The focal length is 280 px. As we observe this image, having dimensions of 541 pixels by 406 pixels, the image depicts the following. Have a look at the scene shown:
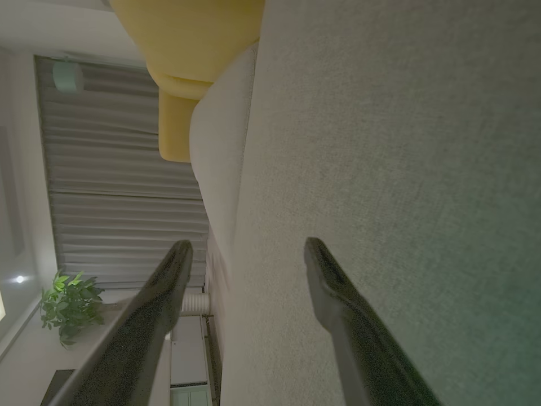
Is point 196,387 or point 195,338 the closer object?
point 196,387

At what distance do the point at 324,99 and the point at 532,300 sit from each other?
0.152 m

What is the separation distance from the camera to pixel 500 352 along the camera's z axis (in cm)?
9.0

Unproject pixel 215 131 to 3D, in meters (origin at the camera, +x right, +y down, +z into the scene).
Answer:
(-0.162, -0.208, 0.820)

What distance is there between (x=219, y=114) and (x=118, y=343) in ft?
2.594

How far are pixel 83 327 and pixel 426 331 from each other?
155.12 inches

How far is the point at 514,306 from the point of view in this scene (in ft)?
0.289

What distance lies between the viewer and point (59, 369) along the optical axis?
243.6 cm

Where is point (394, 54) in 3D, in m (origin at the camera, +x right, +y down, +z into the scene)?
(0.058, -0.069, 0.139)

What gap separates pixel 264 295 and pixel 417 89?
208 mm

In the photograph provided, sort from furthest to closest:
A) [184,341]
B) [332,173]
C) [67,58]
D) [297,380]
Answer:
[67,58], [184,341], [297,380], [332,173]

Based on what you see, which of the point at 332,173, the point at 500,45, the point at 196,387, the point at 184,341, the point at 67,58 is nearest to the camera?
the point at 500,45

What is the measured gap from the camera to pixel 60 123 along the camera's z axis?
3.158m

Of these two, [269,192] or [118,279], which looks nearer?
[269,192]

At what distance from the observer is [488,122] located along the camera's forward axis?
9.9cm

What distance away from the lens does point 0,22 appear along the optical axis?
69.50 inches

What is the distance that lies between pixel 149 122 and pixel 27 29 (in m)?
1.597

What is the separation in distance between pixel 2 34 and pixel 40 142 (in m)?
1.299

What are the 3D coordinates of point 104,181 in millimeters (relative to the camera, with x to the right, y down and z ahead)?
(-2164, -290, 3460)

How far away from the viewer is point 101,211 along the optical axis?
11.596ft

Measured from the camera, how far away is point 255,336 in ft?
0.921

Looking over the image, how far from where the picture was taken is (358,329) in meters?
0.069

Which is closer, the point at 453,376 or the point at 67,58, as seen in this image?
the point at 453,376
